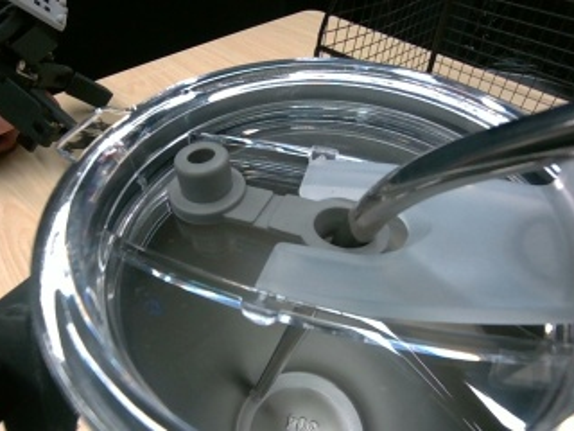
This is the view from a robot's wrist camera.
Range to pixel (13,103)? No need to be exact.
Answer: 30 centimetres
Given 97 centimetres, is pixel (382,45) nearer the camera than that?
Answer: yep
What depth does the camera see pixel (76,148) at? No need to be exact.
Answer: 33 centimetres
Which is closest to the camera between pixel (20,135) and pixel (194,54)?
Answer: pixel (20,135)
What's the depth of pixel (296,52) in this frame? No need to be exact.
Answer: 53 centimetres
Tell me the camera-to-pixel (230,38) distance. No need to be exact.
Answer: 56 centimetres
